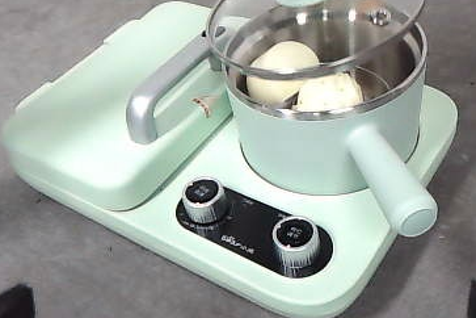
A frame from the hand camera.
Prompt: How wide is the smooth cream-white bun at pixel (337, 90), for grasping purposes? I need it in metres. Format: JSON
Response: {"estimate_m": 0.024}

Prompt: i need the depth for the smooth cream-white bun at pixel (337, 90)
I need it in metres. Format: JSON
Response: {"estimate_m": 0.427}

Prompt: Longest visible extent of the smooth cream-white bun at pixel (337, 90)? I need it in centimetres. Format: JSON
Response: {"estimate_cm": 4.6}

